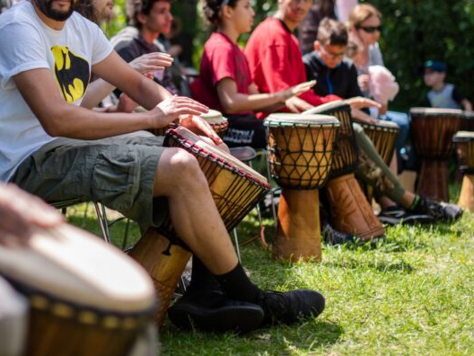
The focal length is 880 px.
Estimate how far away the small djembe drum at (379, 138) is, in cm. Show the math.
Opposite edges: (361, 121), (390, 165)
Physical span ≈ 37.7 cm
Span in pixels = √((390 - 361)² + (165 - 121)²) = 53 px
Distance from the camera = focal length × physical span / span in pixels = 880 × 37.7 / 53 = 626.0 cm
